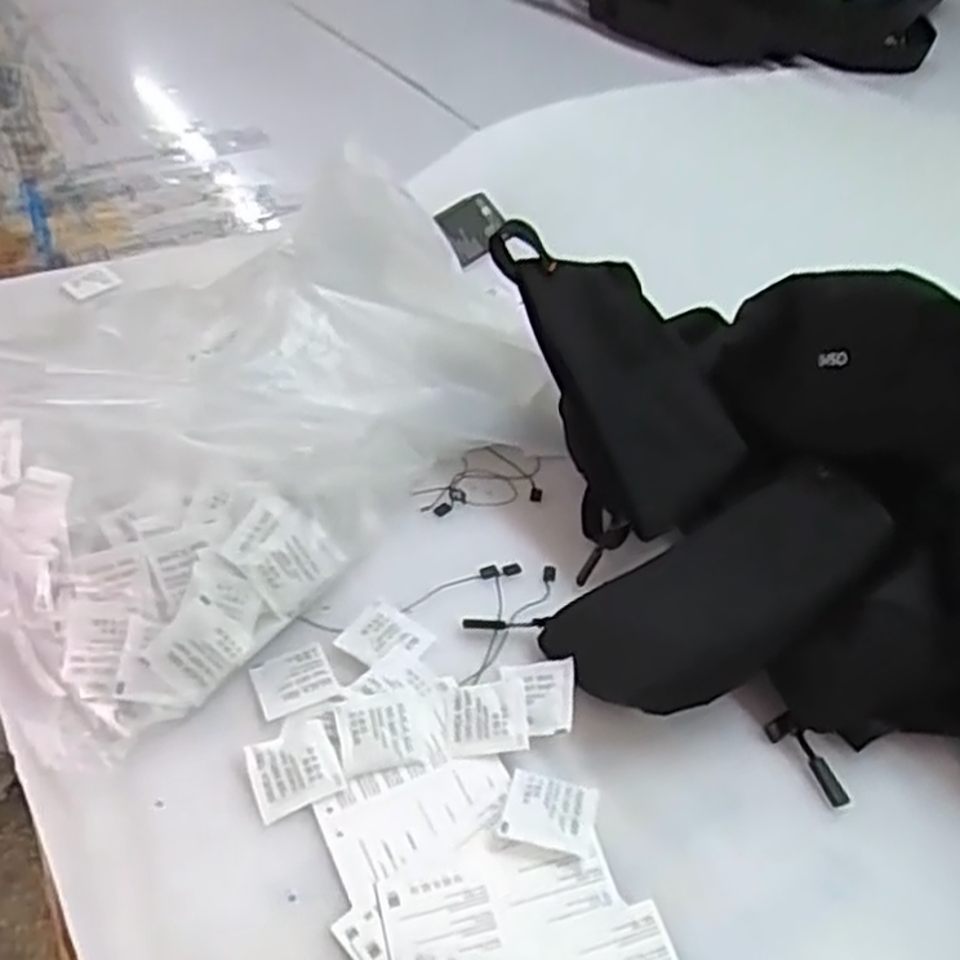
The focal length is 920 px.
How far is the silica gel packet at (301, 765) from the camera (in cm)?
44.4
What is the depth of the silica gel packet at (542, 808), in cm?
42.9
